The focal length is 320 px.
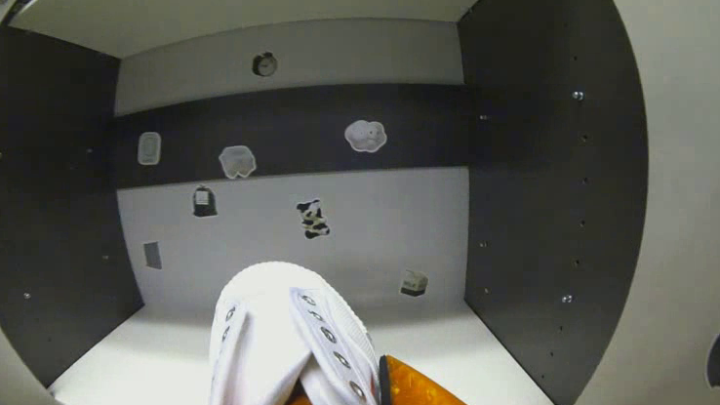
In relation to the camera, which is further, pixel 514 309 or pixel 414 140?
pixel 414 140

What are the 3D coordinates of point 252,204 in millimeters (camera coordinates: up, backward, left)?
(-2, -373, 134)

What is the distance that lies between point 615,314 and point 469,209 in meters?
0.27

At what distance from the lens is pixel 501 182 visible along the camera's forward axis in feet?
0.96

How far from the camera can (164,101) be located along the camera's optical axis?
1.102ft

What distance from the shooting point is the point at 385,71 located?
0.35 m

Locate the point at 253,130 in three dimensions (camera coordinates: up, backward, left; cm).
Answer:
(9.9, -35.5, 13.0)

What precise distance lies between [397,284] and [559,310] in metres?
0.24

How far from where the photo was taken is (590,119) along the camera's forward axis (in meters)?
0.15

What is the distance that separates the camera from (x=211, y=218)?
372 millimetres

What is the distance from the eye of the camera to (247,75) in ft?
1.11

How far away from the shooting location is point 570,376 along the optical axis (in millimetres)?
157

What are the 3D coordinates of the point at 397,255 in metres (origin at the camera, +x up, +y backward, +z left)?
(-0.078, -0.400, -0.049)

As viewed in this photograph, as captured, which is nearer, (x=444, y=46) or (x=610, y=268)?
(x=610, y=268)

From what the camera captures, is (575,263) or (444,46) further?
(444,46)

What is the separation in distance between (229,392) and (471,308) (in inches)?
14.63

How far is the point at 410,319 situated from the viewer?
1.272ft

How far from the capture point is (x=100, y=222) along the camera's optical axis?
31.0 centimetres

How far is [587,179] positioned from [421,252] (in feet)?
0.87

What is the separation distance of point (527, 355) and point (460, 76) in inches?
14.57

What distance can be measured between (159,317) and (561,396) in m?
0.50

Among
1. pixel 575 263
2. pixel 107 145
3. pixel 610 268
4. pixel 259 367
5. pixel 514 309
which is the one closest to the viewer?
pixel 259 367

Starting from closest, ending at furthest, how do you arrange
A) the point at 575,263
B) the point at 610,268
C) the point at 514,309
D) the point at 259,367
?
the point at 259,367, the point at 610,268, the point at 575,263, the point at 514,309
